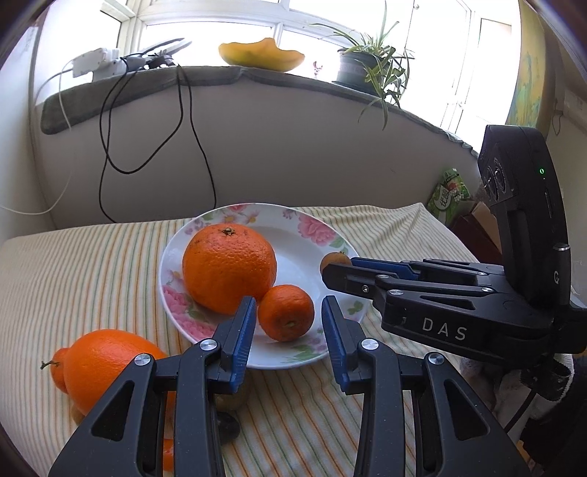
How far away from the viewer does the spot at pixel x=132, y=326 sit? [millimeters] I'd say 143 mm.
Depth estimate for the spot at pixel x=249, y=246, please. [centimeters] The camera is 15.4 cm from the spot at pixel x=249, y=246.
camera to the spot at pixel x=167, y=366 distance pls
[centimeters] The spot at pixel x=167, y=366 sits about 6.5 cm away.
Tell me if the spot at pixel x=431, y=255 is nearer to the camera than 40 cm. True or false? True
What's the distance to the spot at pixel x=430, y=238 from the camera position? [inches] About 12.8 in from the camera.
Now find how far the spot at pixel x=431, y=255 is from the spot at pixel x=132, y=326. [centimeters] Roughly 38.2 cm in a straight line.
